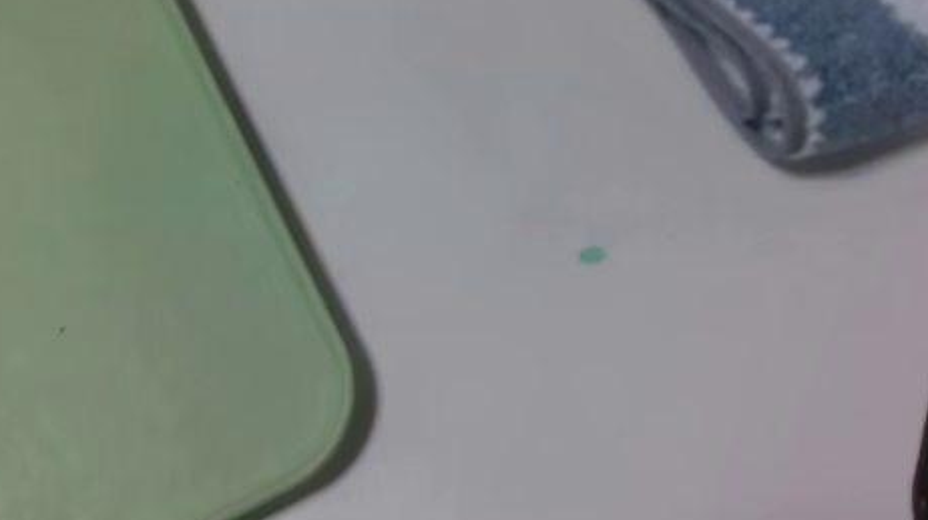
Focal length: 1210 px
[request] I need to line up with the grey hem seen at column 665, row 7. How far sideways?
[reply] 0.103 m right.
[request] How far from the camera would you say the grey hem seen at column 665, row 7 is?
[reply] 0.428 m.
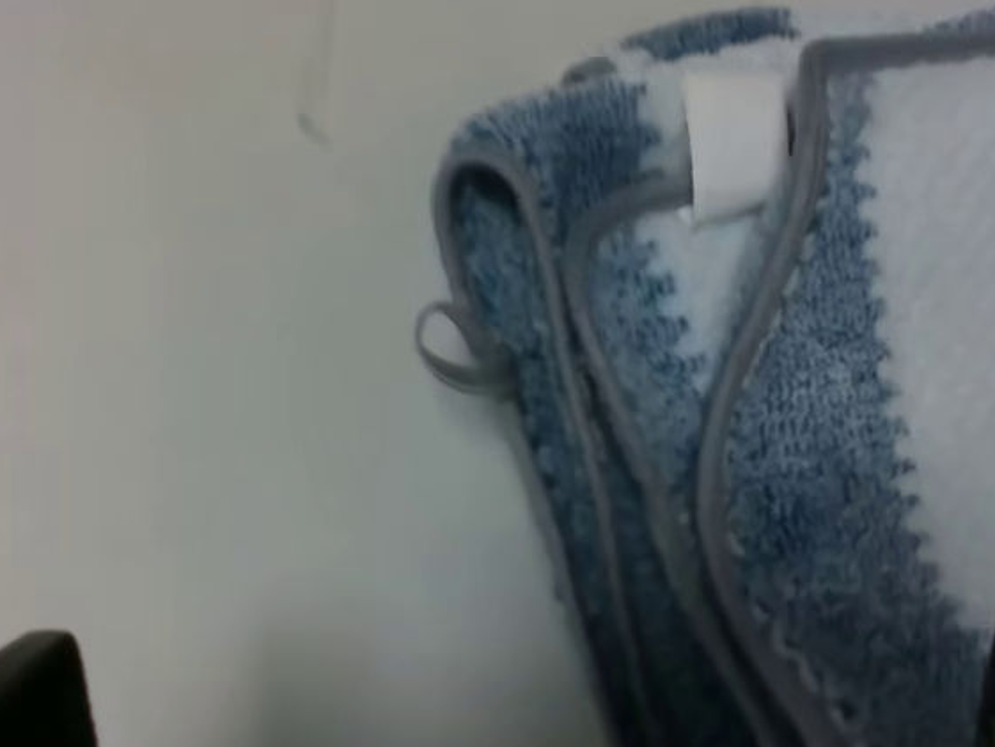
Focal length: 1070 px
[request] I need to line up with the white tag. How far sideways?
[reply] 0.047 m right.
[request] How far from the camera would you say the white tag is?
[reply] 0.232 m.
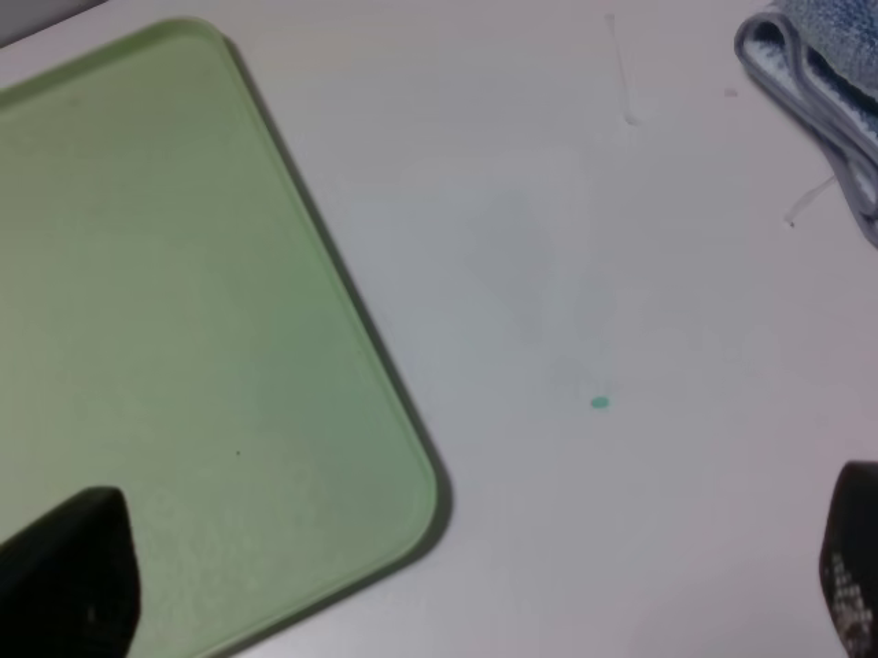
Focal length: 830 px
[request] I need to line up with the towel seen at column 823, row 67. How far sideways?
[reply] 0.193 m right.
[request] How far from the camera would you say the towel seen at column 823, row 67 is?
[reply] 0.433 m.
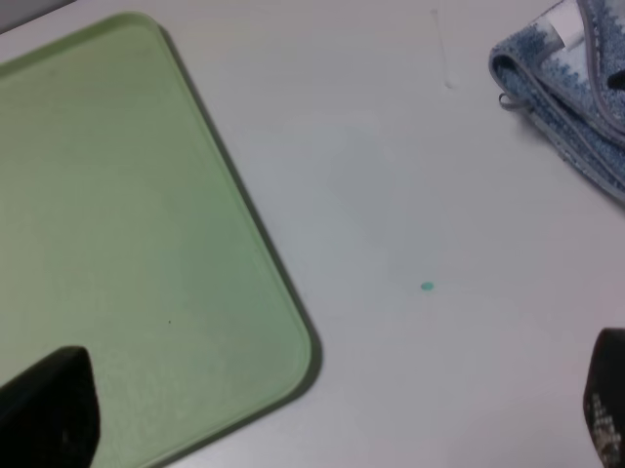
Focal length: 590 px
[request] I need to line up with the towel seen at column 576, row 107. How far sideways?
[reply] 0.176 m right.
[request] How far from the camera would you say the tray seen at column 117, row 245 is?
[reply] 0.457 m.
